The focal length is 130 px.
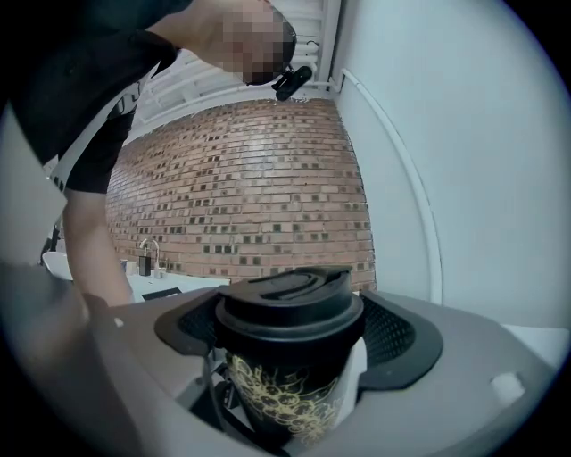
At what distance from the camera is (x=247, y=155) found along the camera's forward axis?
2.896 feet

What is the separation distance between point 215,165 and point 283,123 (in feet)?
2.096

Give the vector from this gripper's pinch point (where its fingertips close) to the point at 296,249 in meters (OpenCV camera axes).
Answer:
(0.052, 0.079, 0.625)

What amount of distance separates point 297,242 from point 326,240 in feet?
0.528

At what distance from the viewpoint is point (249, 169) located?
855mm

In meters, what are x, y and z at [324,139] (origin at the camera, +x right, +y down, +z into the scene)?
(0.274, -0.654, 0.914)

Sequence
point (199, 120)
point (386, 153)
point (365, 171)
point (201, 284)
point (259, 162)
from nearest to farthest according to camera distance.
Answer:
point (386, 153) < point (201, 284) < point (365, 171) < point (259, 162) < point (199, 120)

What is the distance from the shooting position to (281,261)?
2.353 ft

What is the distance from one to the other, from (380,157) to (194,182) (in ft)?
3.960

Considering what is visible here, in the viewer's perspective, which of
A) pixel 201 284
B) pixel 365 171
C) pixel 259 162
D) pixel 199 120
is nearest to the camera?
pixel 201 284

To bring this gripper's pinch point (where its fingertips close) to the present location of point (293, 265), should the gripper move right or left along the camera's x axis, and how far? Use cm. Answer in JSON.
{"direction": "right", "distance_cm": 3.3}

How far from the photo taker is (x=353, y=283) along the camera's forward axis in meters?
0.683

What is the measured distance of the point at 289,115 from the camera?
988 millimetres

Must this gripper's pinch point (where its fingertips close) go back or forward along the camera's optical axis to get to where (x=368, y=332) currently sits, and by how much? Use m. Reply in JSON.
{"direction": "back", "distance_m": 0.030}

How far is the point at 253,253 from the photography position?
2.393 feet

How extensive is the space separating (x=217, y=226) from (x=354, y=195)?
34.60 inches

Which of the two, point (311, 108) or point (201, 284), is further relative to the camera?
point (311, 108)

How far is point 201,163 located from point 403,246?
136.2 cm

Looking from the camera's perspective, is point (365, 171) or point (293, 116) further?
point (293, 116)

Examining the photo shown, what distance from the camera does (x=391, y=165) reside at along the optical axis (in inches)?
20.85

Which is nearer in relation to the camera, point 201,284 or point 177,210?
point 201,284

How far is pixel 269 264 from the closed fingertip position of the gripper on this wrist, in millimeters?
636

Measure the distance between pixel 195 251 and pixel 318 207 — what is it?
0.798m

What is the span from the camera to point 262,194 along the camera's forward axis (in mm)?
809

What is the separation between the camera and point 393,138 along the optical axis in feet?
1.509

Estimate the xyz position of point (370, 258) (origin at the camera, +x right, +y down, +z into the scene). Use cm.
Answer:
(48.3, 19.4, 71.2)

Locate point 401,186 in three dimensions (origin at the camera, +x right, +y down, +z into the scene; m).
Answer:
(0.498, -0.168, 0.479)
